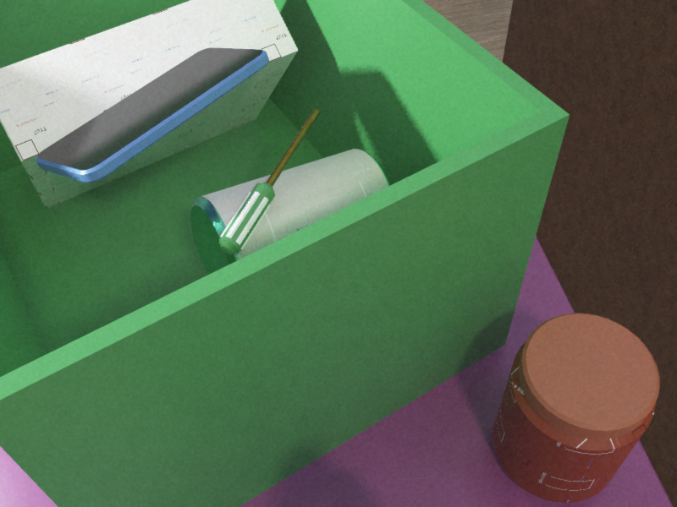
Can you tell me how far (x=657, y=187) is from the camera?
3.341 feet

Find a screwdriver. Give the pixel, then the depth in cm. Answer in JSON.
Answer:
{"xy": [259, 199], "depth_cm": 42.3}

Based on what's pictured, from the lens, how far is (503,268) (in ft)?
1.458

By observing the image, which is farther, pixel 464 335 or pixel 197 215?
pixel 464 335

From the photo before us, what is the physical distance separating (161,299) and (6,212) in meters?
0.398

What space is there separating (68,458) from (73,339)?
238 mm

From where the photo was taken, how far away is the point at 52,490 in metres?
0.336

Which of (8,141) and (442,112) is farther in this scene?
(8,141)

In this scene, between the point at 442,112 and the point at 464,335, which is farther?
the point at 464,335

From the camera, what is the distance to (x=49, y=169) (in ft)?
1.401

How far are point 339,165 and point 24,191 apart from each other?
0.332 meters

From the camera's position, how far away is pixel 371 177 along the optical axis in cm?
46.8

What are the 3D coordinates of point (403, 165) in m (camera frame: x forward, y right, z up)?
(0.528, 0.047, 0.064)

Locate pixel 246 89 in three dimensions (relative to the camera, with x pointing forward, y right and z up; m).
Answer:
(0.573, -0.072, 0.129)

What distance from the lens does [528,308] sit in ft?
1.823

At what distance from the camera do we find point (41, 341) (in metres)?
0.548

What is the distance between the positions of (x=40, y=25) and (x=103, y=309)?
0.239 metres

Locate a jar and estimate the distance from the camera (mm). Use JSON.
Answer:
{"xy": [575, 406], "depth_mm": 389}

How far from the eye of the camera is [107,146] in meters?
0.415
